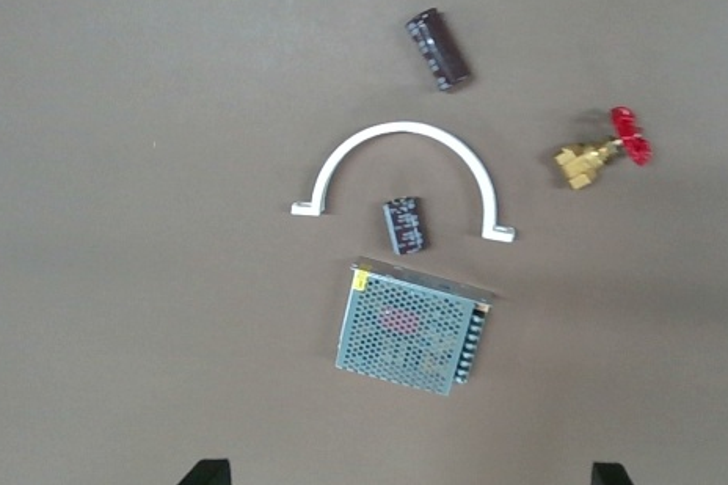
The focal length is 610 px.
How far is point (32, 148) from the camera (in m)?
0.56
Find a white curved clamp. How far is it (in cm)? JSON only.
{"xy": [313, 207], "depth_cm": 53.8}
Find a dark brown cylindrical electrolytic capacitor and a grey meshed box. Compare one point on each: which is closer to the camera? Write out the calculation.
Dark brown cylindrical electrolytic capacitor: at (429, 30), depth: about 49.1 cm
Grey meshed box: at (410, 333), depth: about 55.7 cm
Depths: 49.1 < 55.7
Answer: dark brown cylindrical electrolytic capacitor
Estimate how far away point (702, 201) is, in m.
0.54
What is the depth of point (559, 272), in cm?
56.5
